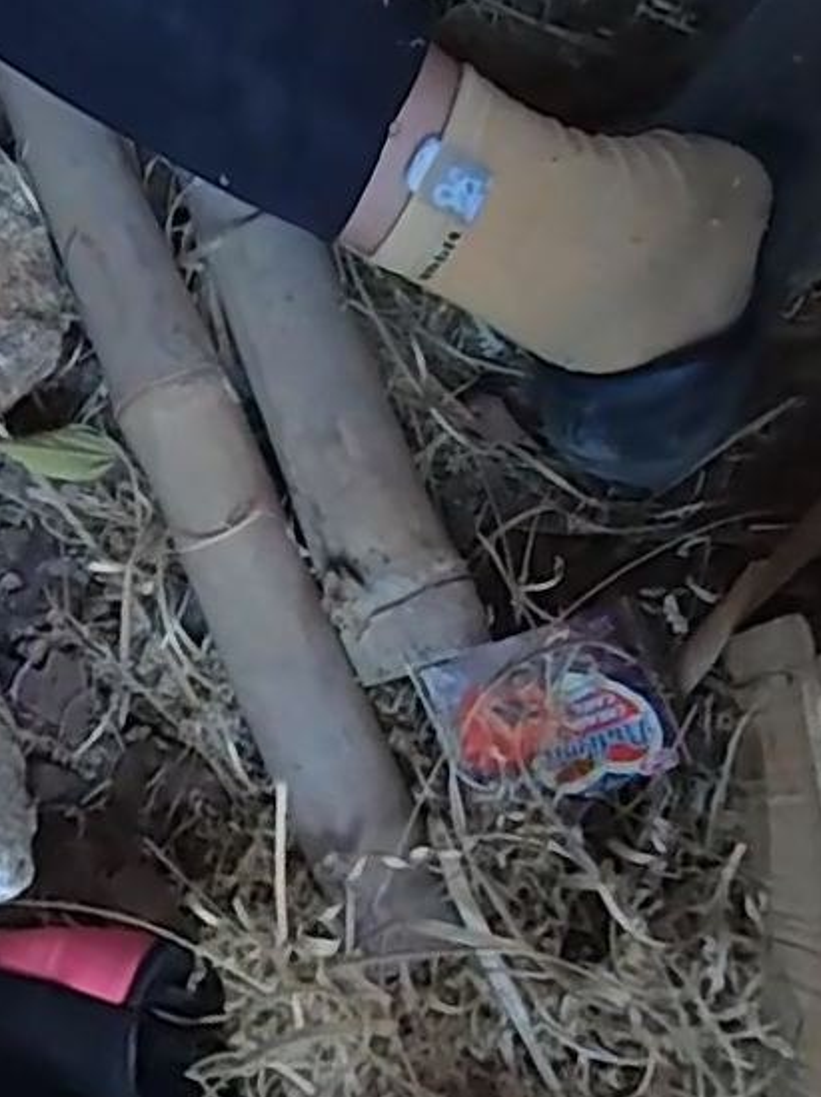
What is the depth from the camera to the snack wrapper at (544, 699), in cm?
43.1
